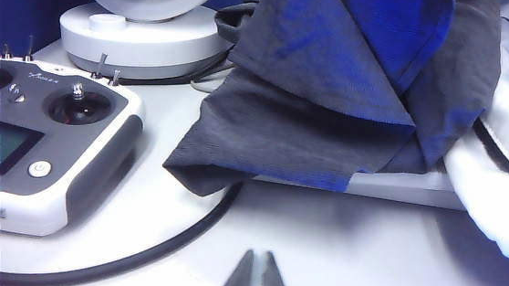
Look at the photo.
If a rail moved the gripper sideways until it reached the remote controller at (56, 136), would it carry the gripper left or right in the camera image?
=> left
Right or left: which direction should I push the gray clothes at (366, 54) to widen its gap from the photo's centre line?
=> right
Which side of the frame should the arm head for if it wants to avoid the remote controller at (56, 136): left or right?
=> right
